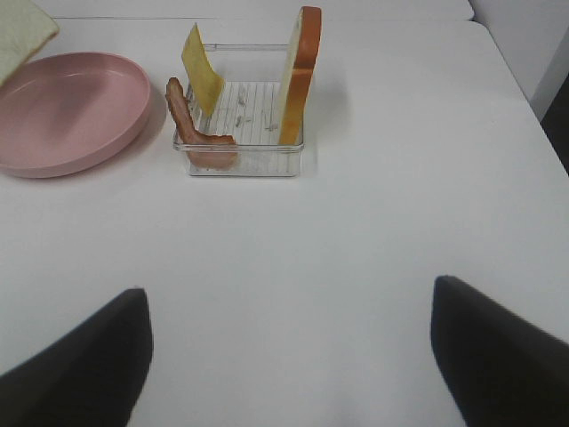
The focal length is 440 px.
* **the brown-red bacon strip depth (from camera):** 46.1 centimetres
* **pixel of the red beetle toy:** not in frame
